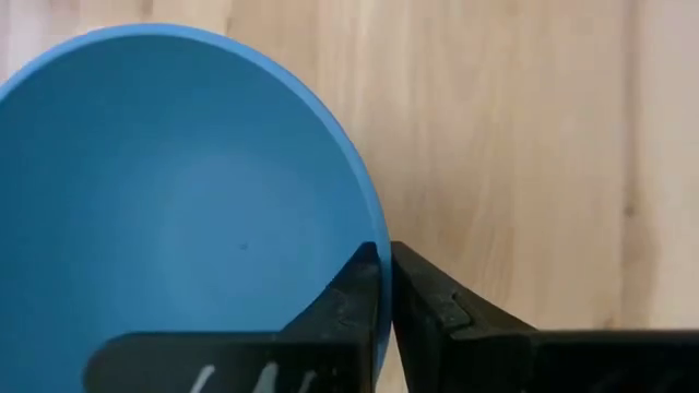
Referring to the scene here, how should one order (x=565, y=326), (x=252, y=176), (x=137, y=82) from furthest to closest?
(x=565, y=326)
(x=252, y=176)
(x=137, y=82)

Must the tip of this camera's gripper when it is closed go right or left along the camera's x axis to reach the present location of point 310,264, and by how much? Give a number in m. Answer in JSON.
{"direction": "left", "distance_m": 0.026}

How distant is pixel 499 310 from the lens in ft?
0.213

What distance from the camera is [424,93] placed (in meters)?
0.170

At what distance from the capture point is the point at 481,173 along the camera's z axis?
166mm

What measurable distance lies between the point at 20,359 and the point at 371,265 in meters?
0.134

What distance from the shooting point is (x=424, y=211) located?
0.170 meters

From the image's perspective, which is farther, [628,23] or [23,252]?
[628,23]

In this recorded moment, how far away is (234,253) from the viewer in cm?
14.6

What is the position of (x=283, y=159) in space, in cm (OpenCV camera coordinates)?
(-2.6, -1.5, 13.3)

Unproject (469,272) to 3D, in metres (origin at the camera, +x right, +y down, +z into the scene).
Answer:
(0.055, 0.034, 0.166)

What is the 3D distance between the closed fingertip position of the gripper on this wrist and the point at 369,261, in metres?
0.021

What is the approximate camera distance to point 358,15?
17.6 cm

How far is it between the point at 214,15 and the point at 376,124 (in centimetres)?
10.6

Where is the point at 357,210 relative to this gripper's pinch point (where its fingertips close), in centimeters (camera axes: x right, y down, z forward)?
(-0.8, -1.6, 1.0)

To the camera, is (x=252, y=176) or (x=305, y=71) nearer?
(x=252, y=176)

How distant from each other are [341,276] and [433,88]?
12.2 cm

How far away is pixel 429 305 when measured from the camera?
0.218ft

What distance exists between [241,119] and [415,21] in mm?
101

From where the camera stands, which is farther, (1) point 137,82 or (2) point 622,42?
(2) point 622,42

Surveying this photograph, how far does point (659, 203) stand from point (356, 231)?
138mm

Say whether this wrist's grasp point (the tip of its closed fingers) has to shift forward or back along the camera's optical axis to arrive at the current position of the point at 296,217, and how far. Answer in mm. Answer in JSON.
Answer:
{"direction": "forward", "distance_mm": 28}

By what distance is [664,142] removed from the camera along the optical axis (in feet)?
0.507

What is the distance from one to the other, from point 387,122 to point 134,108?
10.6cm

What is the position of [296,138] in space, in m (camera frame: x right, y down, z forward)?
(-0.020, -0.022, 0.125)

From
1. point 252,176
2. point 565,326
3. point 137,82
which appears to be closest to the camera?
point 137,82

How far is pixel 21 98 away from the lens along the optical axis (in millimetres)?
108
